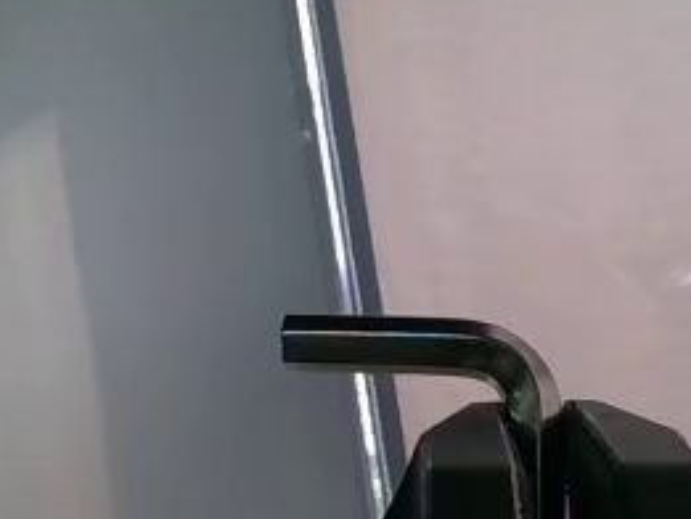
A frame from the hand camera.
From where the picture was taken, the loose hex key @ (414, 334) is about 11 cm away.
From where the picture was taken, point (618, 86) is about 73 cm away.
From where the picture was taken, point (620, 144) is about 72 cm away.
